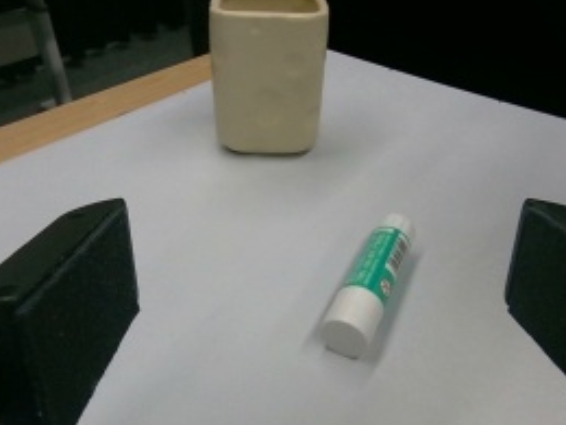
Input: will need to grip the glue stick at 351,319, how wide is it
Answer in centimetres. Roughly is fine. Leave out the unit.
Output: 2
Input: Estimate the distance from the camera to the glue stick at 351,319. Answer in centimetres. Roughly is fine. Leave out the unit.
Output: 23
